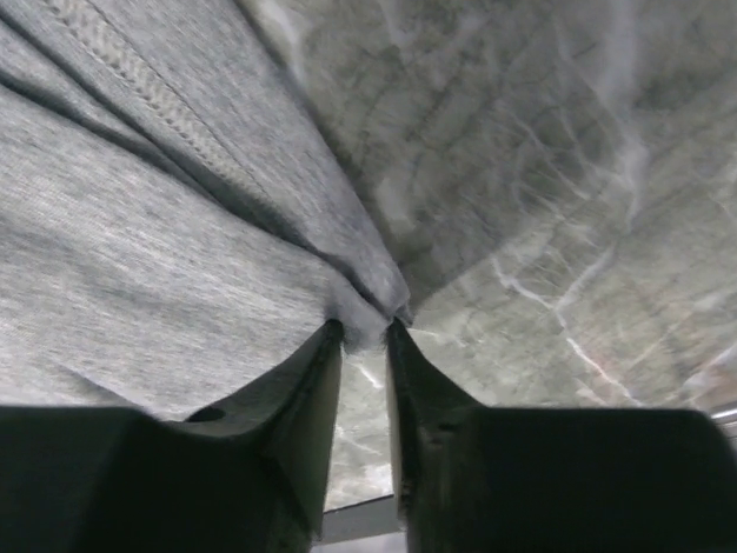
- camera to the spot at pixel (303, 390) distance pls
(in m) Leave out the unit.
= 0.091
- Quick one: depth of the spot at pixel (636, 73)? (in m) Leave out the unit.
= 0.079
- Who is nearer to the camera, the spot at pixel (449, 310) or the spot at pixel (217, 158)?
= spot at pixel (217, 158)
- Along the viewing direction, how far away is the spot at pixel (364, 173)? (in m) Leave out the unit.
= 0.099
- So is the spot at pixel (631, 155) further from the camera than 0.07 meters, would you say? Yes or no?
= Yes.
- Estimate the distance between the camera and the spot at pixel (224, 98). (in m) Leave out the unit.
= 0.083
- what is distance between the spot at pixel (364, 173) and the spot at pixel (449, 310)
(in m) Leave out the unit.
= 0.061
